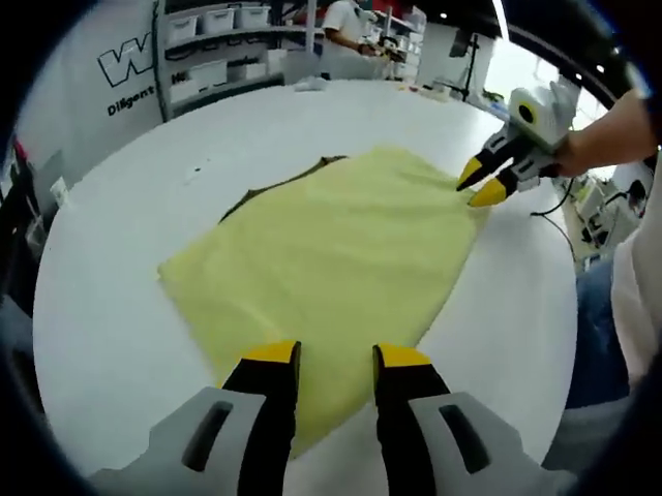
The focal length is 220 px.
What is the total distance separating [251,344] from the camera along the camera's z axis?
132 mm

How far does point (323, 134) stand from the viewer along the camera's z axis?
37.1 centimetres

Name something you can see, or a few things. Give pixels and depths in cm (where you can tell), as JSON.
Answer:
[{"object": "pale yellow garment", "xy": [331, 248], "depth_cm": 19.3}, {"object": "template", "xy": [247, 200], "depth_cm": 23.0}, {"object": "white round table", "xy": [134, 207]}, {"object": "cable", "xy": [552, 222]}]

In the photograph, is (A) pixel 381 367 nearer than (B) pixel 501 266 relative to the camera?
Yes

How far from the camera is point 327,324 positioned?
0.15 meters

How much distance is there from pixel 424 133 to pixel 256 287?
48.9cm

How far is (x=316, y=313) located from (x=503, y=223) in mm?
282

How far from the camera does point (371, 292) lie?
16.8 cm

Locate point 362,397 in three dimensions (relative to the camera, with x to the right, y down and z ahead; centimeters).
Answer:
(1.8, 9.7, 11.7)

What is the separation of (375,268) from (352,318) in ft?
0.17

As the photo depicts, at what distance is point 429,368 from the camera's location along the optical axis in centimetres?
8.3

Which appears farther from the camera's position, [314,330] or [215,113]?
[215,113]

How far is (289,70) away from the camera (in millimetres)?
1575

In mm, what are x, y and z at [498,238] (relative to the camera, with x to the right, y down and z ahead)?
(208, -12, 225)

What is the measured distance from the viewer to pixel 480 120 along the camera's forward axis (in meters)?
0.78

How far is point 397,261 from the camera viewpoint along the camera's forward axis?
190 millimetres

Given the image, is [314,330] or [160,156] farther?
[160,156]

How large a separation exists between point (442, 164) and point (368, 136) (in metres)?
0.15
